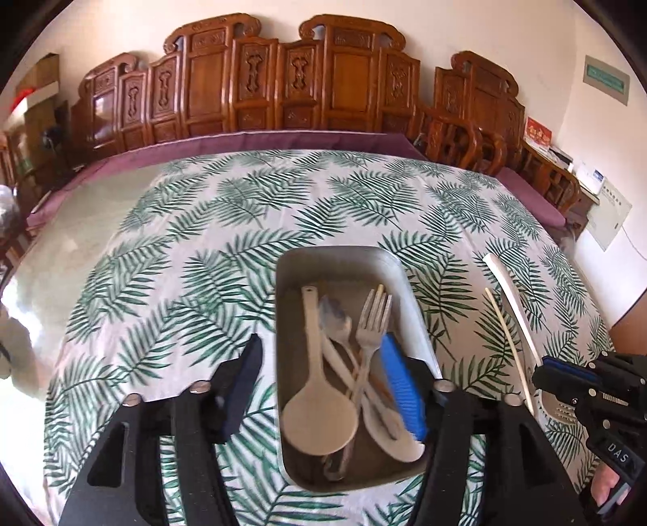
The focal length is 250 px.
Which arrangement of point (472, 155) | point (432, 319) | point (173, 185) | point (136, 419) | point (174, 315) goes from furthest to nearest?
point (472, 155), point (173, 185), point (432, 319), point (174, 315), point (136, 419)

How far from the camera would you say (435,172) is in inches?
21.50

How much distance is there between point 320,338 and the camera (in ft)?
0.68

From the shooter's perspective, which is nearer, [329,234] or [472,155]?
[329,234]

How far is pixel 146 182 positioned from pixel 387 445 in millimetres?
636

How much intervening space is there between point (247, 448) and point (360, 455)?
9.2 cm

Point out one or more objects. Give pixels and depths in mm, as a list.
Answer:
- big white spoon [318, 409]: 167 mm
- metal fork [370, 328]: 230 mm
- metal spoon [335, 319]: 224 mm
- grey tray [409, 307]: 216 mm

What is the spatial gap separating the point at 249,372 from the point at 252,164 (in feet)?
1.63

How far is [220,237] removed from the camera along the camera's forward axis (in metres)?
0.32

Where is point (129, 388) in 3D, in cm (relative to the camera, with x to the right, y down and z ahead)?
(-19.3, 11.2, 17.2)

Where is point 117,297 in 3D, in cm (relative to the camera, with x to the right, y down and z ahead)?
(-26.5, 2.8, 23.9)

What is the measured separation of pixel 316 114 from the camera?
1.00 metres

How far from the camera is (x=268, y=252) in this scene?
0.31 meters

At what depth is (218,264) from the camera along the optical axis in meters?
0.29

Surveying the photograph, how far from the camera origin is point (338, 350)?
8.76 inches

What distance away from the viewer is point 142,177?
0.45 metres

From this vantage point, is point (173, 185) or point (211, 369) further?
point (173, 185)

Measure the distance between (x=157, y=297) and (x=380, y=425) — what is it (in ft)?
0.90
